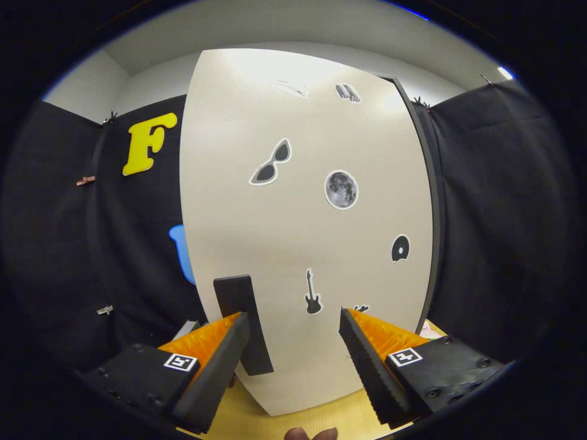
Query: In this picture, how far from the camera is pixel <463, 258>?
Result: About 34.9in
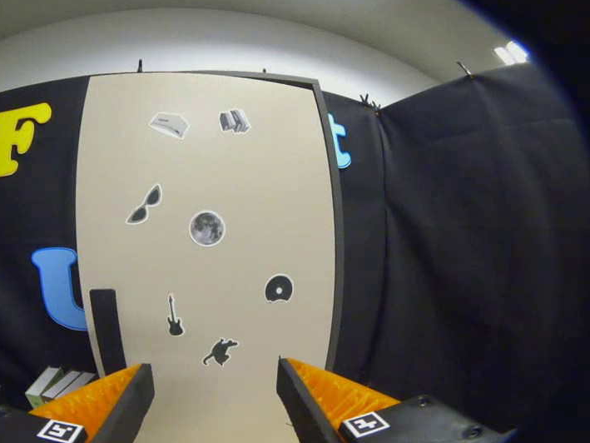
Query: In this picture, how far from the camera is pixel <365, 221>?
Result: About 52.2in
